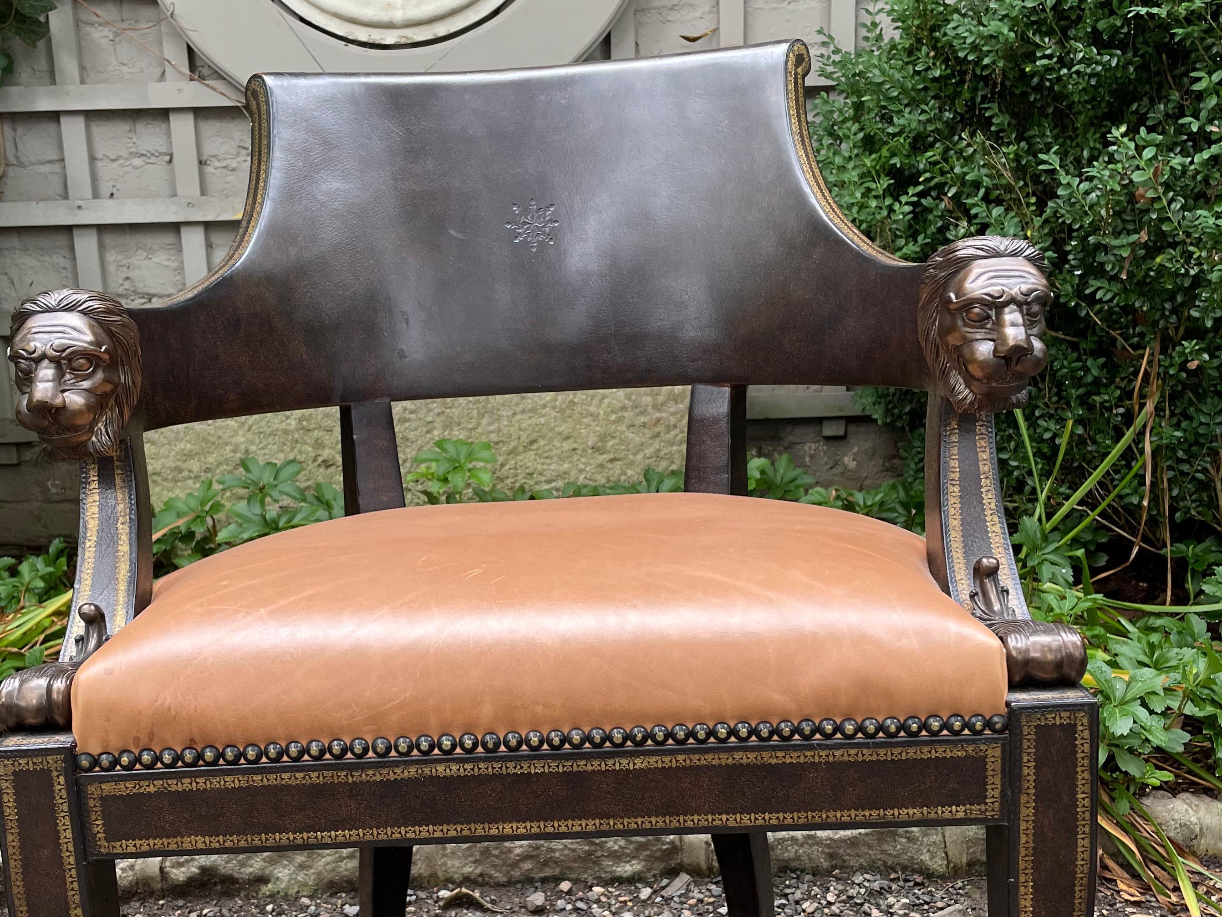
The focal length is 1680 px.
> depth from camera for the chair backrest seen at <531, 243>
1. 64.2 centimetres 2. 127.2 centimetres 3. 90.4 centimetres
2.
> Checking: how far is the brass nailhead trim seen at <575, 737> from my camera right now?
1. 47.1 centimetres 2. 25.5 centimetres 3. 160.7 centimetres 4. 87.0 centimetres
4.
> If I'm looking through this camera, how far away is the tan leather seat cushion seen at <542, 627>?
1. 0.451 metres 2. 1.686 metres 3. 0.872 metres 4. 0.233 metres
3.
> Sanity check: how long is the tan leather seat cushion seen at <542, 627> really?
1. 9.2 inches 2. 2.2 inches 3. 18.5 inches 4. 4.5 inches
3.
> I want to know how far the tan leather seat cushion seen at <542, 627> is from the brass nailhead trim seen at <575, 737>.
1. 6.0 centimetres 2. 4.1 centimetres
1.
